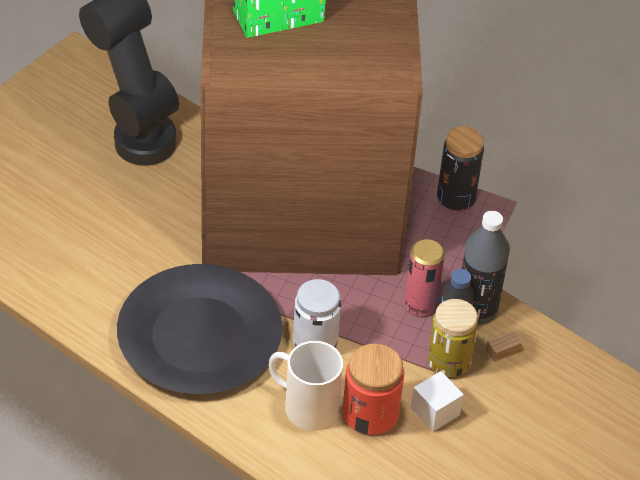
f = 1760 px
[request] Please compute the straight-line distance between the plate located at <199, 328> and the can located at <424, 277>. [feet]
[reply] 1.2
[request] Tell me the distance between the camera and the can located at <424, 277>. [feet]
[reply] 8.9
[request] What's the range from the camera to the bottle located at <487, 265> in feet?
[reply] 8.8
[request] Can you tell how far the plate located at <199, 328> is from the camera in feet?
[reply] 9.1
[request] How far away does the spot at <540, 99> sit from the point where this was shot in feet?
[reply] 14.0
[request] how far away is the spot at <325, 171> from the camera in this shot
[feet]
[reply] 8.8
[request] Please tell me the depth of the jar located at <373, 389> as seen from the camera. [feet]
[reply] 8.4
